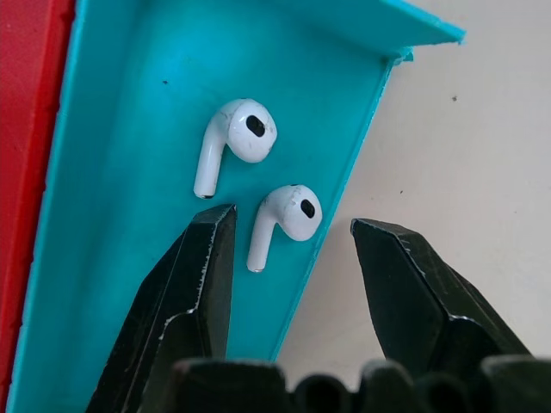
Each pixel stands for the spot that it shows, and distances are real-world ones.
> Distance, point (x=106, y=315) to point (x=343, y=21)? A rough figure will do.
4 inches.
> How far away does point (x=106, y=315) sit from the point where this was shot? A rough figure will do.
4 inches.
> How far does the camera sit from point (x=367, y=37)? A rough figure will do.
3 inches.
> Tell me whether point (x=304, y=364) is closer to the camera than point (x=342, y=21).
No.
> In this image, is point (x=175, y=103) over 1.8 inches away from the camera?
Yes.
